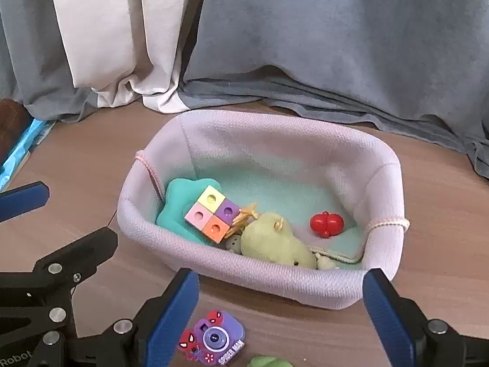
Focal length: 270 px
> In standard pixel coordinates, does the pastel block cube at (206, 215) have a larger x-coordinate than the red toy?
no
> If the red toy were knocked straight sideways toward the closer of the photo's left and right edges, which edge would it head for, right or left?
right
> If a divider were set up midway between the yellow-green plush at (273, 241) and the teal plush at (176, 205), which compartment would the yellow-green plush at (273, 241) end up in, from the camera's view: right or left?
right
